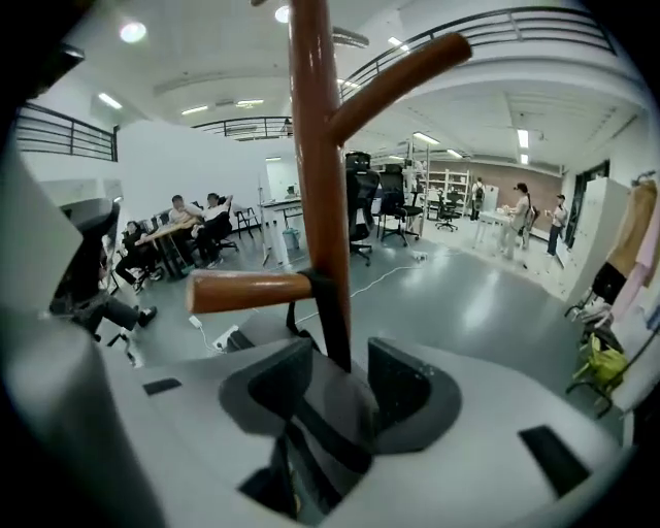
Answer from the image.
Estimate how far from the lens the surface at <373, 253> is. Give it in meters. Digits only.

2.089

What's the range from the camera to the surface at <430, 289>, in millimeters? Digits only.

1354

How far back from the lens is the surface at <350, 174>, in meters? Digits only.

1.316

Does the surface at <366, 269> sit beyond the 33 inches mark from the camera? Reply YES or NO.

YES

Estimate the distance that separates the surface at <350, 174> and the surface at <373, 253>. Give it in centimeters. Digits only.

110.7

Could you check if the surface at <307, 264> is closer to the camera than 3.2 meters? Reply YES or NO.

YES

